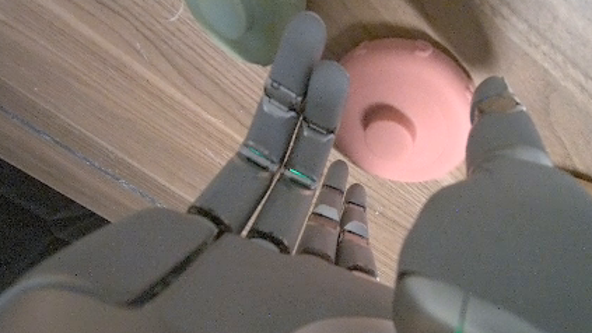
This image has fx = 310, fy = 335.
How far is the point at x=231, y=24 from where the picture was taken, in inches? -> About 6.1 in from the camera.
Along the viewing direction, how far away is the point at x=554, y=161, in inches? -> Depth: 5.8 in.
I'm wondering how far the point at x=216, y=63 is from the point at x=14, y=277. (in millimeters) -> Around 601 mm, point to point.
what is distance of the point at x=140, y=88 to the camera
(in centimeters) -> I'd say 28.1 cm.
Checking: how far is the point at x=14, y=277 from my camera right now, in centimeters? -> Estimated at 59.2 cm.
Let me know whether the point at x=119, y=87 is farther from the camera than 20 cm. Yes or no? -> Yes.
